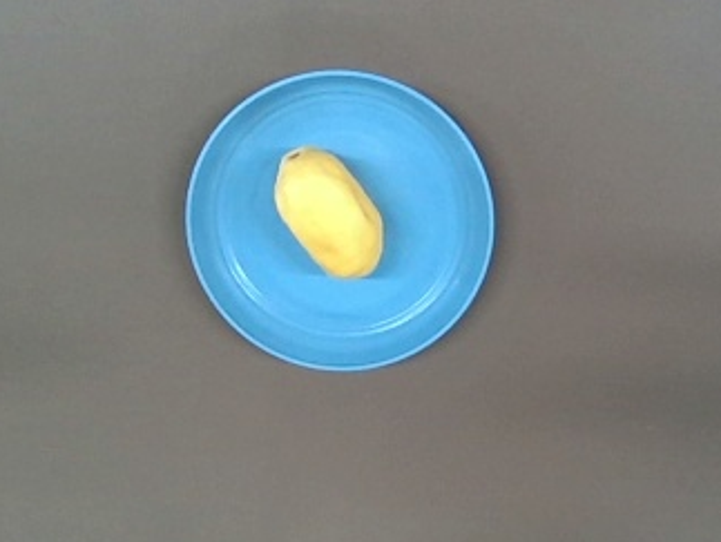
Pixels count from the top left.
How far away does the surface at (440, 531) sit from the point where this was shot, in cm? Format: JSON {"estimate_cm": 61.9}
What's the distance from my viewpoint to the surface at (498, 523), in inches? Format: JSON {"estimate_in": 24.2}
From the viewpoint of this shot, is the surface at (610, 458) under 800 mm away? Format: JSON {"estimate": true}
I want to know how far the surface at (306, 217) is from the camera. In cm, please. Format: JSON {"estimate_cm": 52.5}
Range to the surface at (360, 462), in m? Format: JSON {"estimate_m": 0.613}
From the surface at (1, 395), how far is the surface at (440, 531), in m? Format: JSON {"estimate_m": 0.328}
